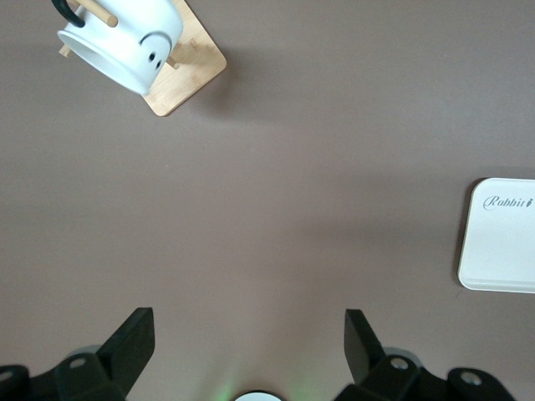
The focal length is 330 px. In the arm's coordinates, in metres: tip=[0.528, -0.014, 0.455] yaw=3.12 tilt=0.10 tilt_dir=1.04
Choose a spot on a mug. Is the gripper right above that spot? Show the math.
Mug: at (129, 52)
Where the gripper would land: (276, 194)
Offset right in the picture ~ -0.129 m
Offset up in the picture ~ 0.180 m
Picture right, in the arm's axes = (cos(yaw), sin(yaw)) = (cos(3.12), sin(3.12)) = (-1.000, 0.022)
Picture up, in the arm's axes = (-sin(yaw), cos(yaw)) = (-0.022, -1.000)
Move = offset right * picture right + offset up * picture up = -0.129 * (-1.000, 0.022) + 0.180 * (-0.022, -1.000) = (0.125, -0.183) m
Target = tip + move = (0.528, -0.014) + (0.125, -0.183) = (0.653, -0.197) m
Distance to move = sqrt(0.125**2 + (-0.183)**2) = 0.222 m
Lined up (within 0.02 m)? 0.222 >= 0.02, so no
